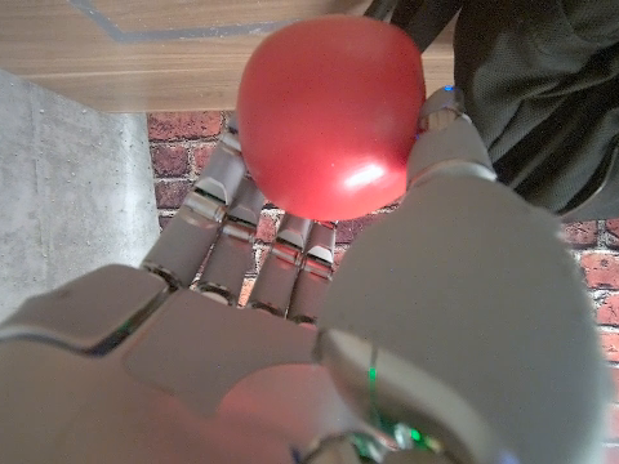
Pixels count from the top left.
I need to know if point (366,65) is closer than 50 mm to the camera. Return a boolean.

False

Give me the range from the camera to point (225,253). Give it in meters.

Approx. 0.112 m.

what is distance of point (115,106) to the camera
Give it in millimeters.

Approx. 535 mm.

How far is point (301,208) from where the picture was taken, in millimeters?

Approx. 115 mm.

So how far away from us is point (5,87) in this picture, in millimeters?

Approx. 384 mm.

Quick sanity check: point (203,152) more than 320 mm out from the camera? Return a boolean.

True

